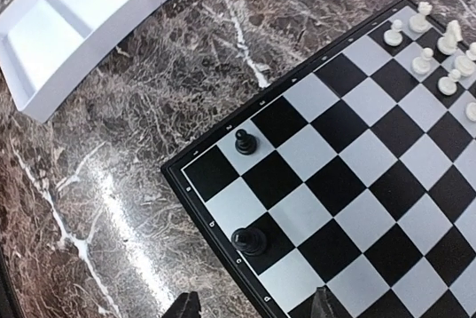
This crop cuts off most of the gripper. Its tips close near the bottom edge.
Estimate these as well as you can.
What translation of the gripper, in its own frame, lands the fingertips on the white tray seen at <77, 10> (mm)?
246 millimeters to the left; 118 millimeters up; 326 millimeters forward.
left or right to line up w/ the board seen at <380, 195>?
Right.
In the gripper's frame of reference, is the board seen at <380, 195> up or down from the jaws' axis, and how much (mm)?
23 millimeters down.
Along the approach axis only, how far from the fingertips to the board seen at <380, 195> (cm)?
About 10.2 centimeters.
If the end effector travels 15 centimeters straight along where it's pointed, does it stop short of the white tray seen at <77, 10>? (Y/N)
Y.
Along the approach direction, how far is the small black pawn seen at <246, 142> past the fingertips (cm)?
About 12.9 centimeters.
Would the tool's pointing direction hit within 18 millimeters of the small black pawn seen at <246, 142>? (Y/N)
Y.
